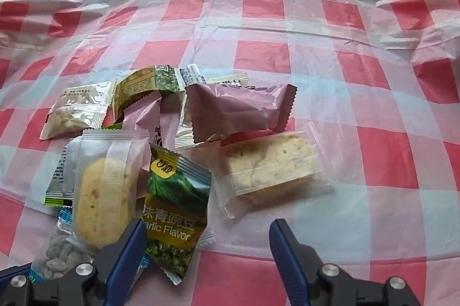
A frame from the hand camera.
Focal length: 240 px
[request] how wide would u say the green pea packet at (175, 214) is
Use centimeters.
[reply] 3.6 centimeters.
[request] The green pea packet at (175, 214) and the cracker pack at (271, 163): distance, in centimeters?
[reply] 7.0 centimeters.
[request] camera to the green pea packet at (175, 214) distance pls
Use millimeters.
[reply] 126 millimeters.
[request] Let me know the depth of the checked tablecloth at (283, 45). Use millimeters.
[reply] 238 millimeters.
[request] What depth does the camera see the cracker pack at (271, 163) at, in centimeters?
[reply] 15.3 centimeters.
